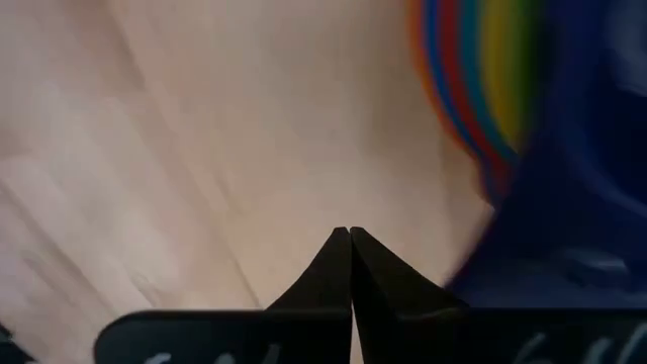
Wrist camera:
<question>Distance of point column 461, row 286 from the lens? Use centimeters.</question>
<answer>14.8 cm</answer>
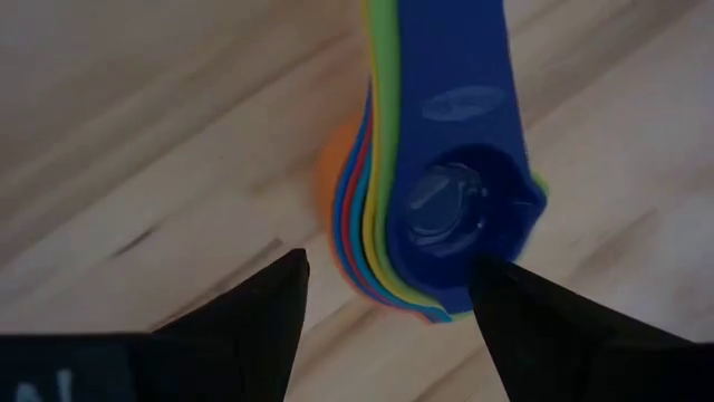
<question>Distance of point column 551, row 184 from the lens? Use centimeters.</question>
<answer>22.2 cm</answer>
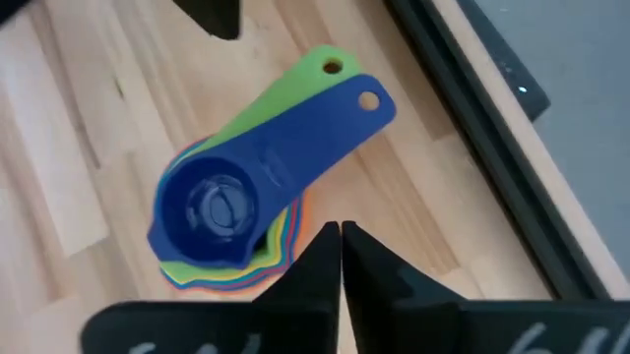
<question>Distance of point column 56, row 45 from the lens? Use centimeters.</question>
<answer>25.7 cm</answer>
